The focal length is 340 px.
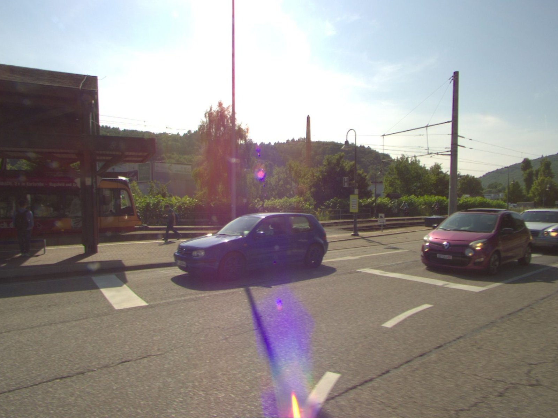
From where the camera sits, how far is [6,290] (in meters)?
6.50

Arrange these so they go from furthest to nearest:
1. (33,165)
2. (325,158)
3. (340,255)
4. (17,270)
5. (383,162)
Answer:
(325,158) > (383,162) > (33,165) > (340,255) > (17,270)

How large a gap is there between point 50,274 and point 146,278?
225 centimetres

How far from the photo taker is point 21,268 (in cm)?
852

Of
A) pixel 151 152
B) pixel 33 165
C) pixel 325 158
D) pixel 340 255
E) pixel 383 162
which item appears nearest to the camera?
pixel 151 152

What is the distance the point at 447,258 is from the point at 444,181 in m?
64.5

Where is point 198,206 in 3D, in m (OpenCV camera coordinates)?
(-6.66, -0.20, 27.93)

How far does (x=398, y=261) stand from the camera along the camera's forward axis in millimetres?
10154

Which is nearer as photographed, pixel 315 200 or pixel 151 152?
pixel 151 152

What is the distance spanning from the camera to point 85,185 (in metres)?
11.0

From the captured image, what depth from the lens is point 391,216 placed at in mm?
41341

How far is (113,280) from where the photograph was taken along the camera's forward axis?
742 centimetres

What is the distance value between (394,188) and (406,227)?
43.2 meters

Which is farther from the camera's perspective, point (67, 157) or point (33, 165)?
point (33, 165)

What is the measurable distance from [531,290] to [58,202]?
19.5m

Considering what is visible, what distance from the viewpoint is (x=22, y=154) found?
10804mm

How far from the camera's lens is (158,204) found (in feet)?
86.1

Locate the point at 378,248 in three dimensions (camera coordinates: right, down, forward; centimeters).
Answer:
(397, 151, 1387)

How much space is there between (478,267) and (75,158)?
1286 centimetres

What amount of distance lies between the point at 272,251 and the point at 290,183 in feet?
157

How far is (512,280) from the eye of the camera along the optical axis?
7.60 metres

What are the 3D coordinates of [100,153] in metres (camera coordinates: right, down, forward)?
(-5.83, -1.76, 11.01)
